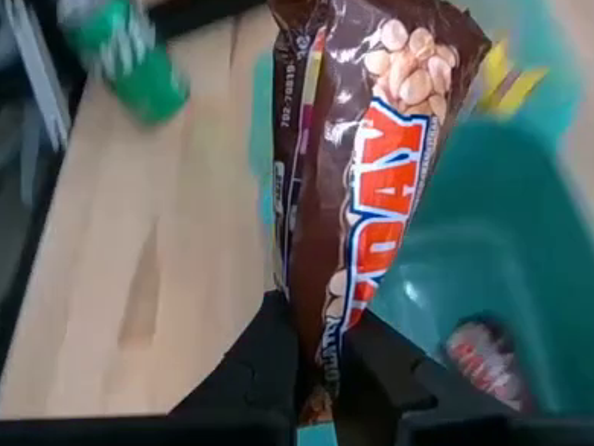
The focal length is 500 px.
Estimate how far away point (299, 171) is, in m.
0.076
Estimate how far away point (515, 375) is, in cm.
23.7
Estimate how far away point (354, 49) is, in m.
0.070
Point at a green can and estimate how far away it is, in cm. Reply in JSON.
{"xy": [108, 31], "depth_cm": 38.6}
